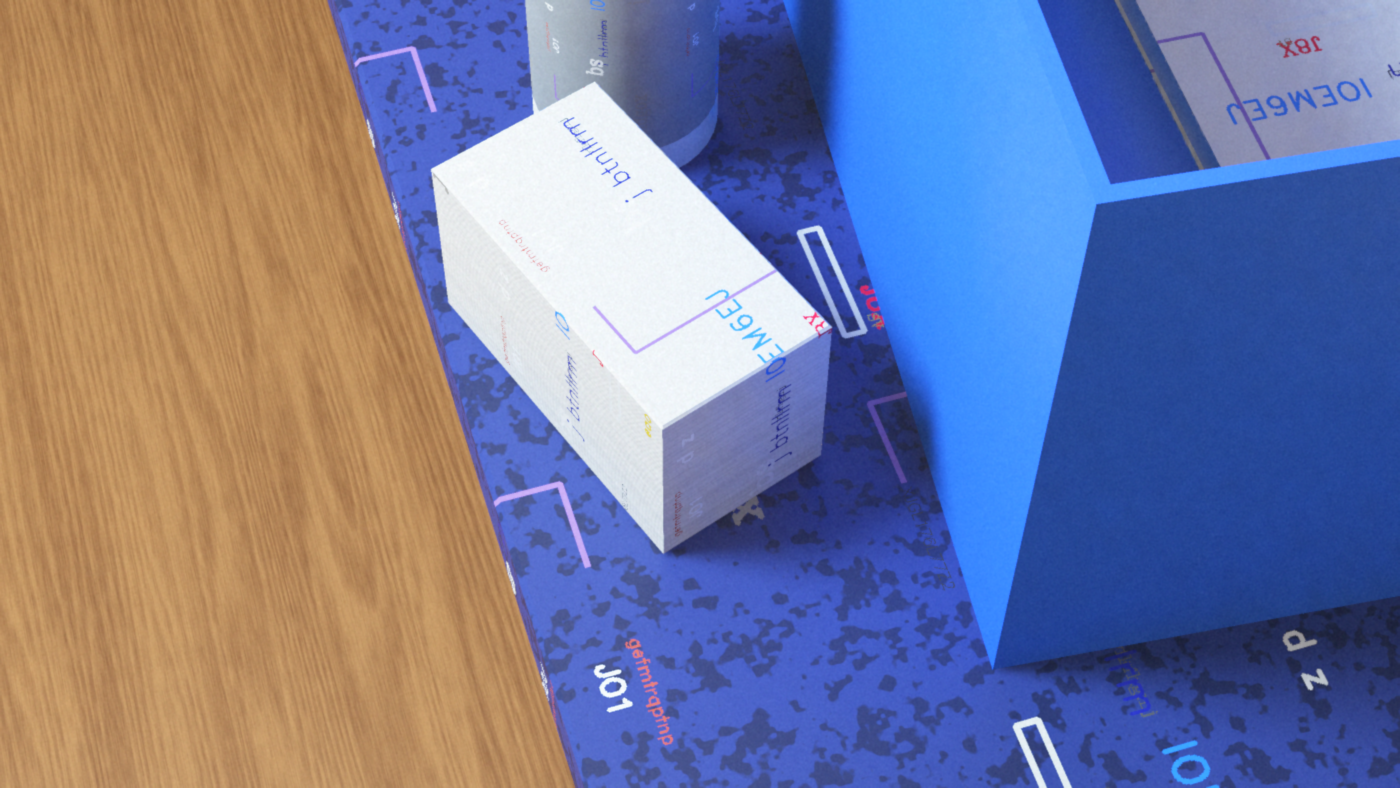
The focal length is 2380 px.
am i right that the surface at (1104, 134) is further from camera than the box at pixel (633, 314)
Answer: yep
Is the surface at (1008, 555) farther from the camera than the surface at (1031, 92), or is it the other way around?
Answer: the surface at (1008, 555)
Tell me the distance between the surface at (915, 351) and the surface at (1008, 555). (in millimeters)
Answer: 100 mm
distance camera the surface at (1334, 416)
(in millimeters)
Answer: 642 mm
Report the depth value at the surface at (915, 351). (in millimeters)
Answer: 758 mm
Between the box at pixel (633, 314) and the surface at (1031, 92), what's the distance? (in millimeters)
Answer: 173 mm
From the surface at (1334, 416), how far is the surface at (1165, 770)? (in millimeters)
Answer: 126 mm
